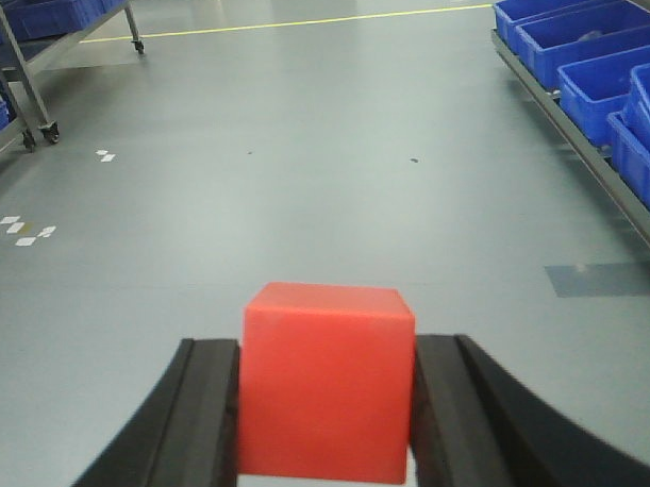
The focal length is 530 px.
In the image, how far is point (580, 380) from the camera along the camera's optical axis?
1.179 metres

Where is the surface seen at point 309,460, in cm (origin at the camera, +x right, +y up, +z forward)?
(-0.3, -4.6, 11.2)

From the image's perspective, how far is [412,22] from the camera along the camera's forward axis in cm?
329.0

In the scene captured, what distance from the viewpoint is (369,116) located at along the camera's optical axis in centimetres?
233.0

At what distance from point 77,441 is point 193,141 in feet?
4.790

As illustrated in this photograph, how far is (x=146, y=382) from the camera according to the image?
1327 mm

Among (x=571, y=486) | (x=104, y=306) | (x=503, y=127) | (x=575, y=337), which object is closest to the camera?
(x=571, y=486)

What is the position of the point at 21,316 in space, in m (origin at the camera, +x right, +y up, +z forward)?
(-0.899, -0.216, 1.579)

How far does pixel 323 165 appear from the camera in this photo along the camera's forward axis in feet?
6.729

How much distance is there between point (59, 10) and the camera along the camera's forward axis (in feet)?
8.834

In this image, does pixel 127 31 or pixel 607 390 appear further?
pixel 127 31

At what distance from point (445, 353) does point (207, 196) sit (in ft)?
6.348

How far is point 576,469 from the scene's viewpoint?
7.3cm

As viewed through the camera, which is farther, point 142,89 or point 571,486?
point 142,89

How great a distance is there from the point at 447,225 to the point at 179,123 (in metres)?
1.493

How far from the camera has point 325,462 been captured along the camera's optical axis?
0.113m

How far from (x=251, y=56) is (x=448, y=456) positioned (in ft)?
10.929

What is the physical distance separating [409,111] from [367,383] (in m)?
2.329

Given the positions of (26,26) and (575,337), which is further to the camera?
(26,26)

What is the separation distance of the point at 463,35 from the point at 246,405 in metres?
3.233

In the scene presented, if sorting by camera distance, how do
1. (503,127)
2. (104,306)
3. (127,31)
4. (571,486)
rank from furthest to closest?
(127,31) > (503,127) > (104,306) > (571,486)

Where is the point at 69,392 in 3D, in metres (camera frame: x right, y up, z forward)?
(-0.635, -0.372, 1.330)

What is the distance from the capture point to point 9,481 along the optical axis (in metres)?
1.161
